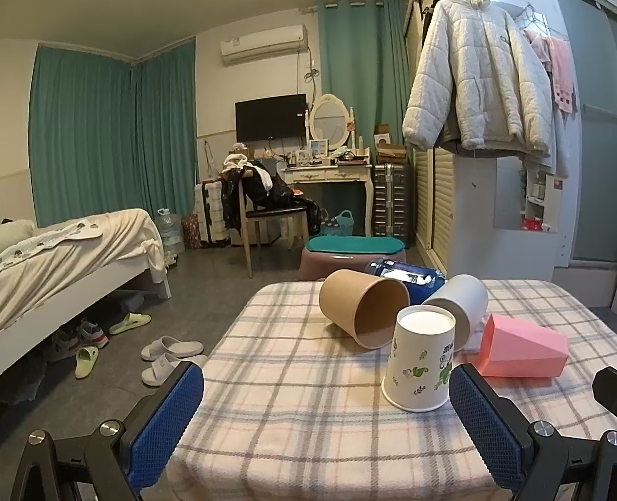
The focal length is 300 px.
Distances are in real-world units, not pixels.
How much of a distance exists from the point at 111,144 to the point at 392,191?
320.7 centimetres

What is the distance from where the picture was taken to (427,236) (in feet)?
6.71

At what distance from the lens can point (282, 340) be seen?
1.217 ft

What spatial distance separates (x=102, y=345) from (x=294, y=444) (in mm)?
1488

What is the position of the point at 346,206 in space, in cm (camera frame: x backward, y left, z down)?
(-267.2, -33.4, -39.5)

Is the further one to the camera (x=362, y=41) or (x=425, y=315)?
(x=362, y=41)

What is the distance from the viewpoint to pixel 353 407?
250 millimetres

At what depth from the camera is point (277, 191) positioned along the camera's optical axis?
6.511 ft

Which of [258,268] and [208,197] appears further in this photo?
[208,197]

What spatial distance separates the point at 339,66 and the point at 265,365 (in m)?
2.96

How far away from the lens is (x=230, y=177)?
1.91m

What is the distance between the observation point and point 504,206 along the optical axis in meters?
1.22

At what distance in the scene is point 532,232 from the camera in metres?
1.16

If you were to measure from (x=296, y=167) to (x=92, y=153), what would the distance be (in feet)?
7.74

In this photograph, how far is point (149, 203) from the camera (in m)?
3.48

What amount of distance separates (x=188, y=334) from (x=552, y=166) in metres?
1.92

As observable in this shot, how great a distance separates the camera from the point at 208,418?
24.1cm

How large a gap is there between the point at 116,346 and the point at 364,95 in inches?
109.64

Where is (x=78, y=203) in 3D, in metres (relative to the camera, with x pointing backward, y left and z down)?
(-2.496, 2.458, -0.571)

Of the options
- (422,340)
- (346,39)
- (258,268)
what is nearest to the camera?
(422,340)

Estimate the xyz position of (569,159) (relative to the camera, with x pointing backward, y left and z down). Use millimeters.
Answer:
(-1015, -1276, -503)

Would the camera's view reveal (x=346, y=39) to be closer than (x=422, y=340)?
No

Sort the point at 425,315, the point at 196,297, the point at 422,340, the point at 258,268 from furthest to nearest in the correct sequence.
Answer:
the point at 258,268, the point at 196,297, the point at 425,315, the point at 422,340
